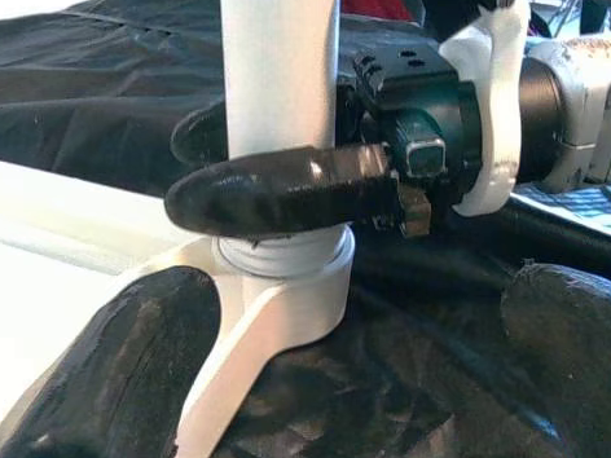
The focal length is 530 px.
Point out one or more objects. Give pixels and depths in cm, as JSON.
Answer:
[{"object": "socket collar", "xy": [284, 259], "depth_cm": 18.3}]

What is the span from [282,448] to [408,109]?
0.12 m

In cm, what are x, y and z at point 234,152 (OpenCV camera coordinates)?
(-2.4, -2.6, 18.1)

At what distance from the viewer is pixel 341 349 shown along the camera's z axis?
20.2cm

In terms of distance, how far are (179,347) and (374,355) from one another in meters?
0.13

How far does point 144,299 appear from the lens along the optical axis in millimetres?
78

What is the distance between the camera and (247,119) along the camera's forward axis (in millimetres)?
171

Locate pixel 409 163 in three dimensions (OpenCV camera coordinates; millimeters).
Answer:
(32, -20, 159)

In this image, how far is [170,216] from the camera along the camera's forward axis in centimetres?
17.7

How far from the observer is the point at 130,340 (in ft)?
0.23

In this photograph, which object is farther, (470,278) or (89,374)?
(470,278)

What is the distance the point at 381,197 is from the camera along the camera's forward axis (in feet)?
0.55

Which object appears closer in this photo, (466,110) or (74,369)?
(74,369)

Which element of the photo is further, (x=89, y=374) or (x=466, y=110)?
(x=466, y=110)

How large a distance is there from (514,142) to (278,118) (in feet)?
0.25

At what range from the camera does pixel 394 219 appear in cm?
17.3

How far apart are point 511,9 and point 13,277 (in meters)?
0.23

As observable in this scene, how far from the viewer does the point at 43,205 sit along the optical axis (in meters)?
0.24
